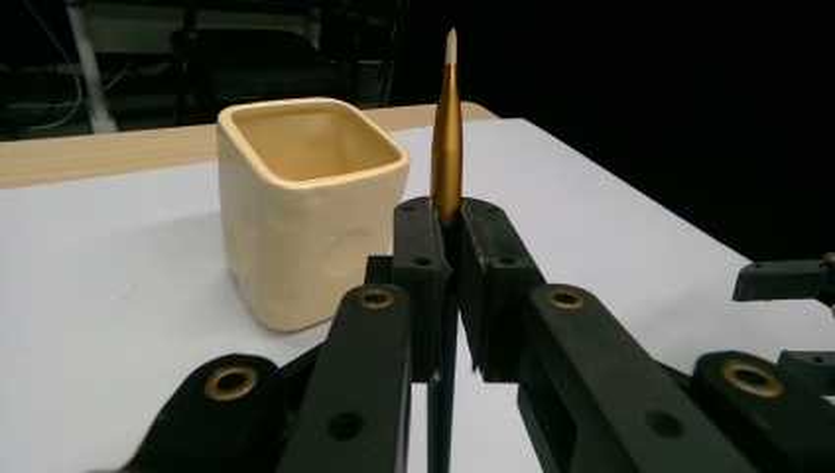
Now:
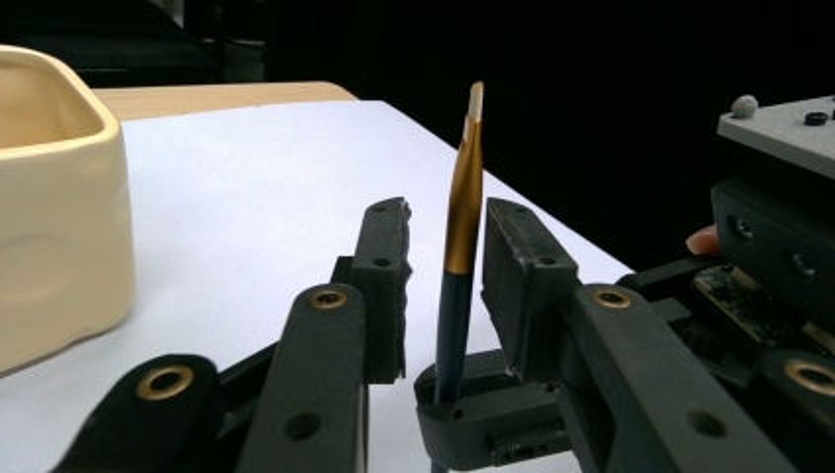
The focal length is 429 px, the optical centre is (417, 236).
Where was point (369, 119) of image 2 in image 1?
[514, 136]
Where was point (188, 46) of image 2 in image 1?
[330, 70]
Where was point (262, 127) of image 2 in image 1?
hidden
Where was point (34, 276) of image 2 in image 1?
[347, 260]
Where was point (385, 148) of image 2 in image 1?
[532, 164]
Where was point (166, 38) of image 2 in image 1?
[314, 65]
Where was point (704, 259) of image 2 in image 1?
moved
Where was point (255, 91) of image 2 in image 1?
[412, 113]
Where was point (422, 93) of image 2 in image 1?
[539, 106]
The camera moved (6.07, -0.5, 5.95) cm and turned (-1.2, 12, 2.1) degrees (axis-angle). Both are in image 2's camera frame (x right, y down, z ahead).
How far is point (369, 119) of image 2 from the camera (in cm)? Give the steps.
Same point in image 1: (514, 136)
Lens distortion: small
Corrected for the turn = (514, 136) rotated by (1.2, -12, -2.1) degrees = (419, 127)
Shift in x = 419 - 369 = 50 px
Pixels from centre = 419 - 417 = 2 px
Depth = (focal length * move right - pixels from centre * move ahead) / shift = (429 * 6.07 - 2 * 5.95) / 50 = (2604.03 - 11.9) / 50 = 2592.13 / 50 = 51.8 cm
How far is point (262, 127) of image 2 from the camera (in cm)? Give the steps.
Same point in image 1: hidden, so can't triangulate
Depth ~ 41.7 cm
